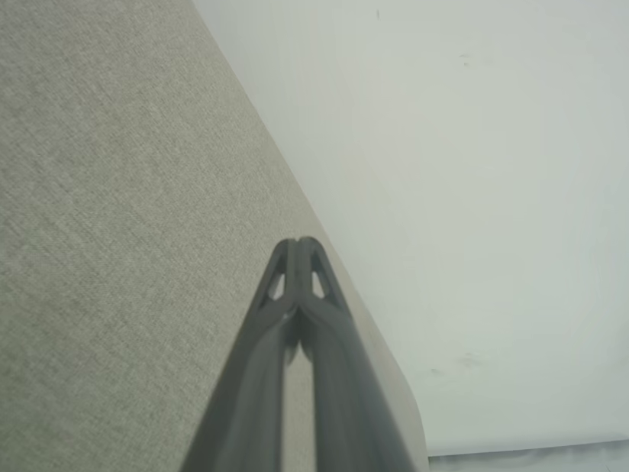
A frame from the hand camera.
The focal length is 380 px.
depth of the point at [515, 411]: 40.6 inches.
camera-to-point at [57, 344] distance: 6.0 inches.
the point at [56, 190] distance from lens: 6.5 inches.
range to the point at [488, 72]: 20.6 inches.
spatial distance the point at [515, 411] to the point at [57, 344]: 46.5 inches.
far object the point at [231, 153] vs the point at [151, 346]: The point at [231, 153].
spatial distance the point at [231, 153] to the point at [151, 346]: 6.9 inches.
